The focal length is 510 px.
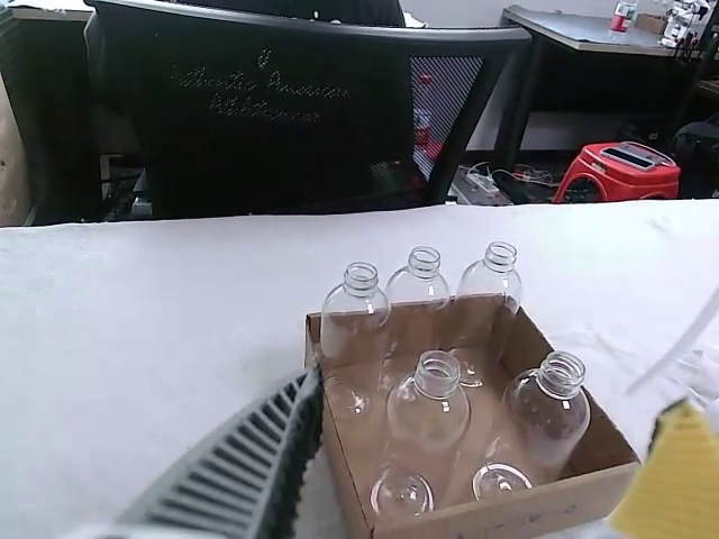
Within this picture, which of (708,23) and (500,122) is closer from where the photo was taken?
(708,23)

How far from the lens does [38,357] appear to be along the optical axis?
368 millimetres

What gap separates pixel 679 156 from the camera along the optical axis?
1819 mm

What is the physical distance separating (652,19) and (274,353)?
2460 millimetres

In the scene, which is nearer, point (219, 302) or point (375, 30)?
point (219, 302)

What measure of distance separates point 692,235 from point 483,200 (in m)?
1.730

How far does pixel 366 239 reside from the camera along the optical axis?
530 mm

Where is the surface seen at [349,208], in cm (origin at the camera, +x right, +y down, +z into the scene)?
(-1.6, -9.5, 76.4)

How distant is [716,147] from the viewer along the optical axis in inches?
66.94

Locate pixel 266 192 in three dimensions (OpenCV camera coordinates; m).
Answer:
(-0.135, -0.113, 0.729)

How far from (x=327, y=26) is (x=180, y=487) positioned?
565 millimetres

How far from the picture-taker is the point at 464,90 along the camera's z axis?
2.160 feet

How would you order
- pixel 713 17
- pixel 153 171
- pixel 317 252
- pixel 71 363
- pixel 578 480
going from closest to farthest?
pixel 578 480
pixel 71 363
pixel 317 252
pixel 153 171
pixel 713 17

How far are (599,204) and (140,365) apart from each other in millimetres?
556

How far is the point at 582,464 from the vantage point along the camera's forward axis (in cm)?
30.7

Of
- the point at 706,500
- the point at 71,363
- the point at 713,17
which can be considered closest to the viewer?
the point at 706,500

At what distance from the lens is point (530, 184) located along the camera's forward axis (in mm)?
2452

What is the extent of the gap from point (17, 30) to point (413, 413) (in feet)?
5.111

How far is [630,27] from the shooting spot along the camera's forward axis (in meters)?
2.206

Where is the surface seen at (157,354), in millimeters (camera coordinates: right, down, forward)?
(-152, 62, 380)

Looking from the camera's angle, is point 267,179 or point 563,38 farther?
point 563,38

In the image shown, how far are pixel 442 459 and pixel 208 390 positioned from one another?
0.179m

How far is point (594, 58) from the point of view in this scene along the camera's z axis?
89.27 inches
